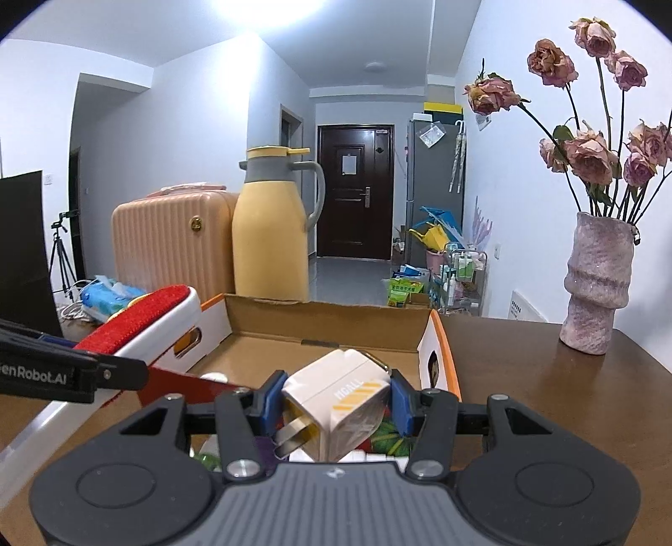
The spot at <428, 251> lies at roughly 8.8 ft from the camera.
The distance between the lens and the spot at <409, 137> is 8.7 ft.
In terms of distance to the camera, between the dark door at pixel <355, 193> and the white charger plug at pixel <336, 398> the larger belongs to the dark door.
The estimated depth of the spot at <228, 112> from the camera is 7.9 ft.
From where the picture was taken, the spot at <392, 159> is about 13.8 ft away.
